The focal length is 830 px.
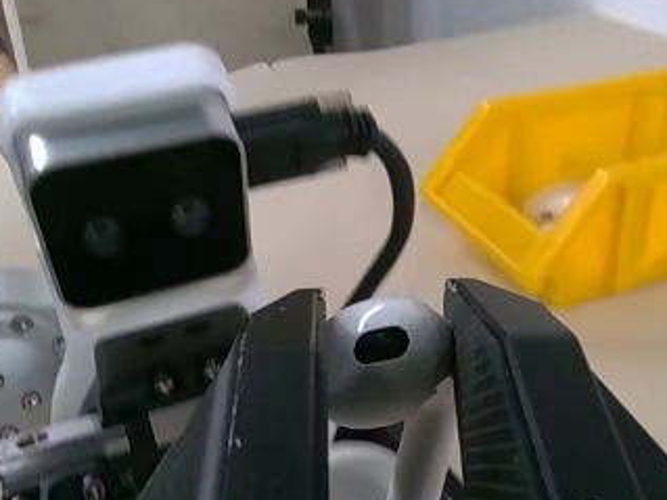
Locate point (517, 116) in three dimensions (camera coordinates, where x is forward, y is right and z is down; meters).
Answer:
(0.481, 0.107, -0.077)

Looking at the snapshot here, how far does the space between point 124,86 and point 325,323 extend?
0.082m

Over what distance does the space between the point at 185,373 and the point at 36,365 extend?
8.0cm

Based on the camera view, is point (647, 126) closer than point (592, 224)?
No

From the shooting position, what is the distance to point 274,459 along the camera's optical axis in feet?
0.214

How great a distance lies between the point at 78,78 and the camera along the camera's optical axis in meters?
0.157

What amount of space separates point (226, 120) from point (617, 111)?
405 millimetres

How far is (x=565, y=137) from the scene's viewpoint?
49.6cm

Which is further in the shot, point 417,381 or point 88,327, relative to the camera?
point 88,327

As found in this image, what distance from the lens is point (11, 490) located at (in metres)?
0.150

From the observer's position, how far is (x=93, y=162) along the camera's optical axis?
0.142 m

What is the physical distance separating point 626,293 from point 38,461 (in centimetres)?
32.6

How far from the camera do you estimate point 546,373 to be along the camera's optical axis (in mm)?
72

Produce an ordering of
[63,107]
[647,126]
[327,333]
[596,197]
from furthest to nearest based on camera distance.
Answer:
[647,126] > [596,197] > [63,107] > [327,333]

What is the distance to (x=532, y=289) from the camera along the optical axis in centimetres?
39.4

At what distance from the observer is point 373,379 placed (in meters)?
0.095

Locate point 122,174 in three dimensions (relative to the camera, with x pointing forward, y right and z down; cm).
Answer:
(14.6, -3.7, -1.3)

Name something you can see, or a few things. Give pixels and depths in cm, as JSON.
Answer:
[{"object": "earbuds", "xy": [385, 362], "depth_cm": 9.5}]
